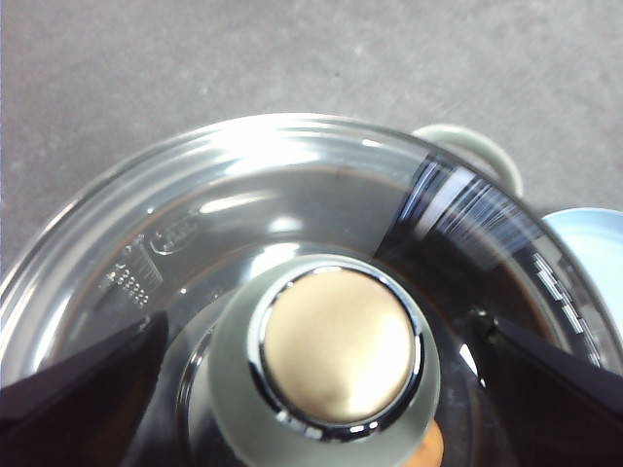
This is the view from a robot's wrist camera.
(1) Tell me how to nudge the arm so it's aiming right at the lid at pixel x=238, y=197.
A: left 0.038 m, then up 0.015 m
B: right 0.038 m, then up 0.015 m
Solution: A
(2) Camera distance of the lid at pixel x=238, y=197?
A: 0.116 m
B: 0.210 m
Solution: B
